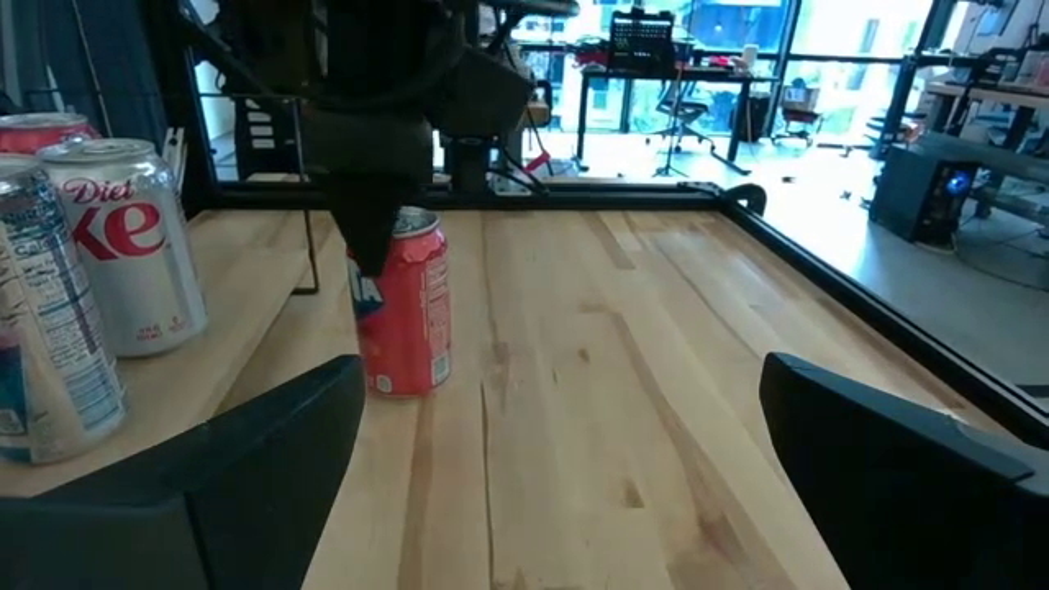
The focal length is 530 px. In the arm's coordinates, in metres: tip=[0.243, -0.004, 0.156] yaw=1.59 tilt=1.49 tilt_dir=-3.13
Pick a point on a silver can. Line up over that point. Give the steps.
Silver can: at (63, 410)
Spot straight below the gripper: below the picture
Gap right in the picture: about -0.231 m
Gap up in the picture: about 0.117 m
Picture right, in the arm's axes = (cos(yaw), sin(yaw)) = (cos(1.59), sin(1.59)) = (-0.019, 1.000)
Picture up, in the arm's axes = (-sin(yaw), cos(yaw)) = (-1.000, -0.019)
Move = gap right * picture right + gap up * picture up = -0.231 * (-0.019, 1.000) + 0.117 * (-1.000, -0.019) = (-0.113, -0.233) m
Goal = tip + move = (0.243, -0.004) + (-0.113, -0.233) = (0.130, -0.237) m
Distance to move = sqrt((-0.113)^2 + (-0.233)^2) = 0.259 m
Lined up to begin with (within 0.02 m)? 0.259 >= 0.02, so no
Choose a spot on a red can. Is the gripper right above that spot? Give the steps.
Red can: at (35, 130)
Spot straight below the gripper: below the picture
Gap right in the picture: about -0.315 m
Gap up in the picture: about 0.253 m
Picture right, in the arm's axes = (cos(yaw), sin(yaw)) = (cos(1.59), sin(1.59)) = (-0.019, 1.000)
Picture up, in the arm's axes = (-sin(yaw), cos(yaw)) = (-1.000, -0.019)
Move = gap right * picture right + gap up * picture up = -0.315 * (-0.019, 1.000) + 0.253 * (-1.000, -0.019) = (-0.247, -0.320) m
Goal = tip + move = (0.243, -0.004) + (-0.247, -0.320) = (-0.004, -0.324) m
Distance to move = sqrt((-0.247)^2 + (-0.320)^2) = 0.404 m
Lined up (within 0.02 m)? 0.404 >= 0.02, so no
